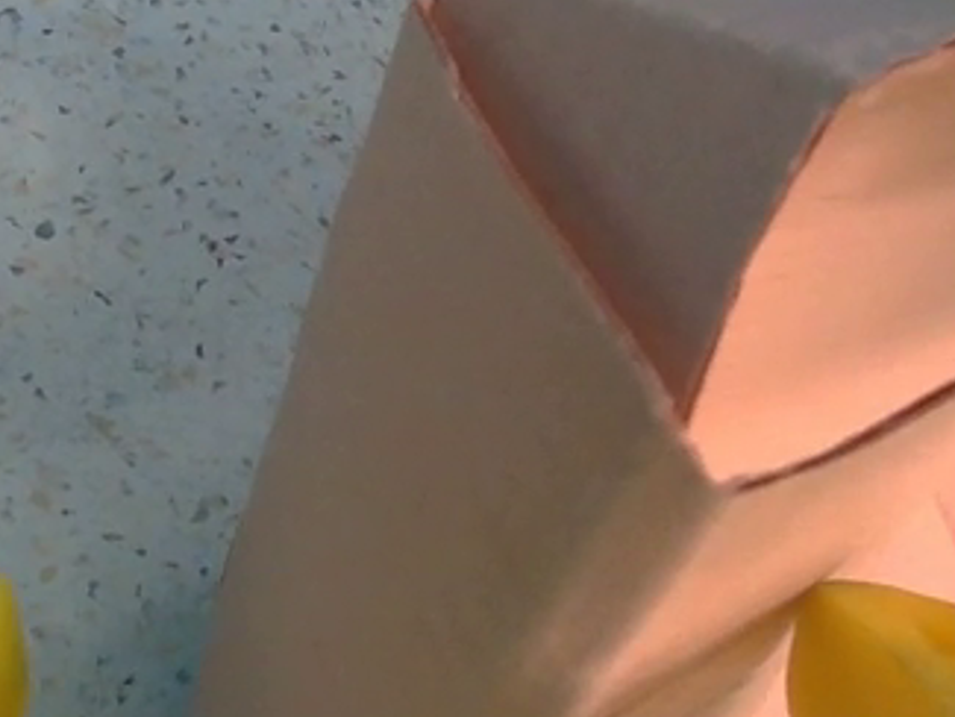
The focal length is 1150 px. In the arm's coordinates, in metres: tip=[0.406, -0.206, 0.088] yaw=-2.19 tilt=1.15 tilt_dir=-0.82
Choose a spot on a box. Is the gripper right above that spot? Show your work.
Box: pixel (565, 395)
Spot straight below the gripper: (403, 639)
Error right in the picture ≈ -0.005 m (measured parallel to the ground, though from here the point appears right of the landing spot)
Error up in the picture ≈ 0.005 m
Picture right, in the arm's axes = (cos(yaw), sin(yaw)) = (cos(-2.19), sin(-2.19)) = (-0.580, -0.814)
Picture up, in the arm's axes = (-sin(yaw), cos(yaw)) = (0.814, -0.580)
Move = error right · picture right + error up · picture up = -0.005 · (-0.580, -0.814) + 0.005 · (0.814, -0.580) = (0.007, 0.001) m
Target = tip + move = (0.406, -0.206) + (0.007, 0.001) = (0.413, -0.205) m
Distance to move = √(0.007² + 0.001²) = 0.007 m
Lined up (within 0.02 m)? 0.007 < 0.02, so yes
